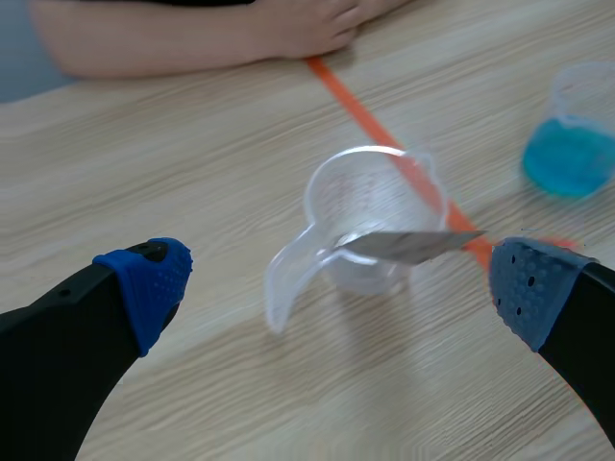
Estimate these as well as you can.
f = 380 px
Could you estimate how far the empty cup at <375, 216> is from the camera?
32.9 centimeters

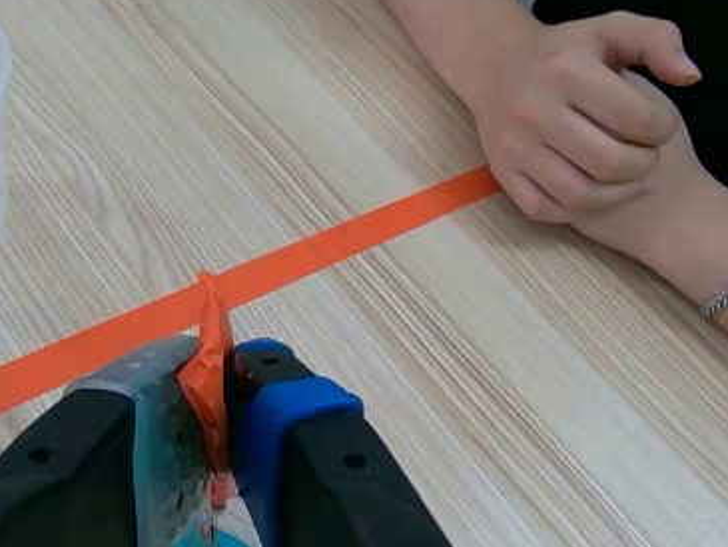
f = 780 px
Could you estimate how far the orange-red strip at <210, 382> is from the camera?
11.5 centimeters

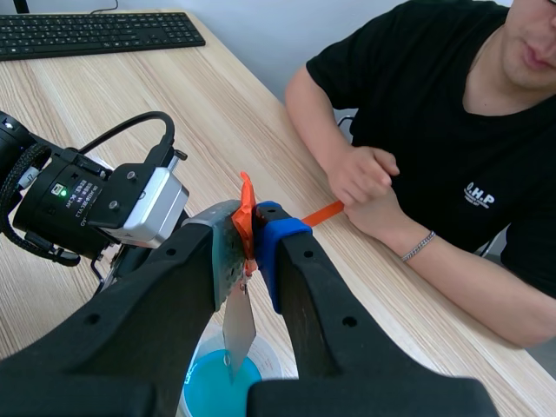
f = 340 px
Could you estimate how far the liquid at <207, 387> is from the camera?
34.8 centimeters

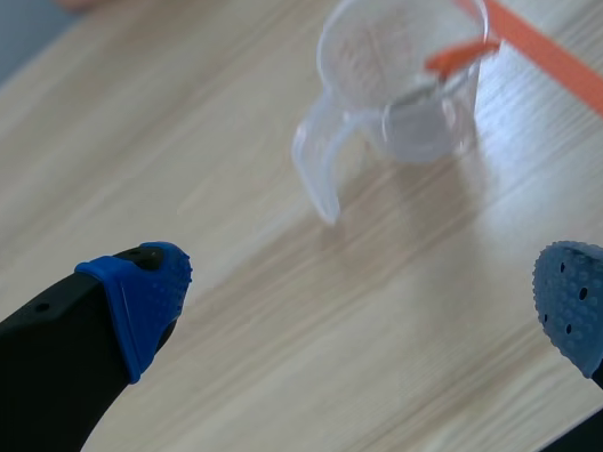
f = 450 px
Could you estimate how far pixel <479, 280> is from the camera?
26.8 centimeters

